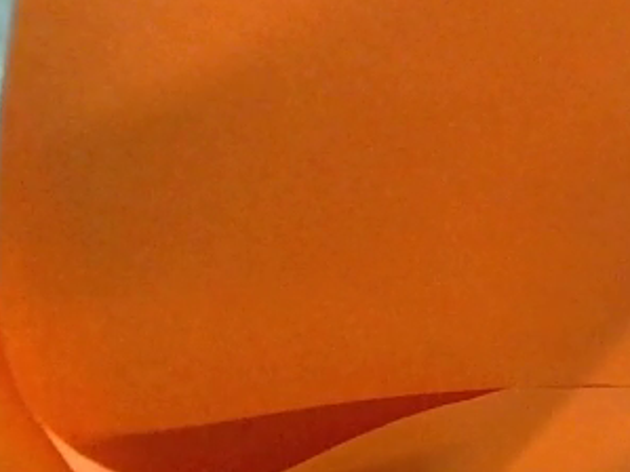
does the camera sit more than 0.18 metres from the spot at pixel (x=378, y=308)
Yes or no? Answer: No.
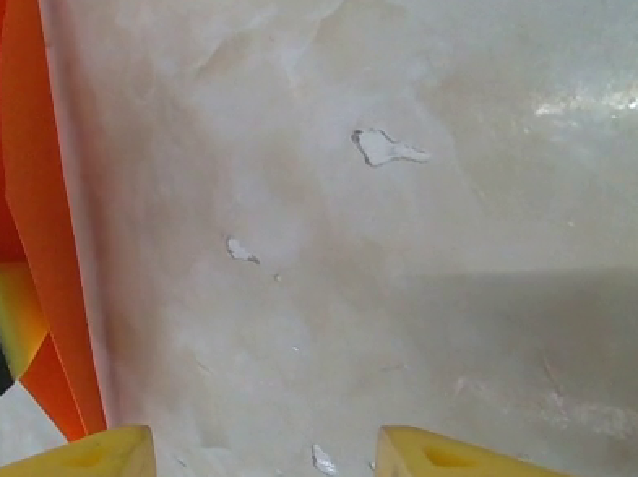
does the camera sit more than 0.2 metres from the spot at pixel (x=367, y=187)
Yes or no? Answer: No.
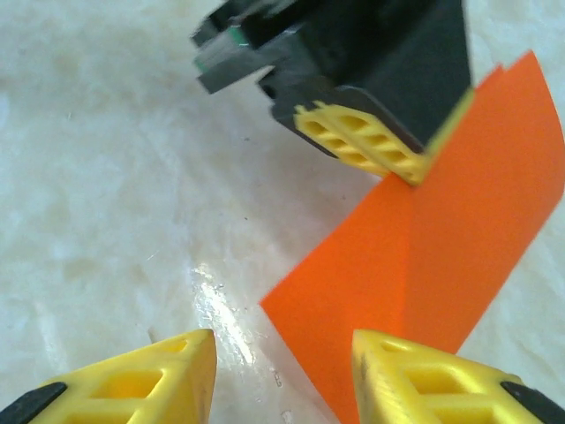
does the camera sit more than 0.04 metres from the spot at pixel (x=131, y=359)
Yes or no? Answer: Yes.
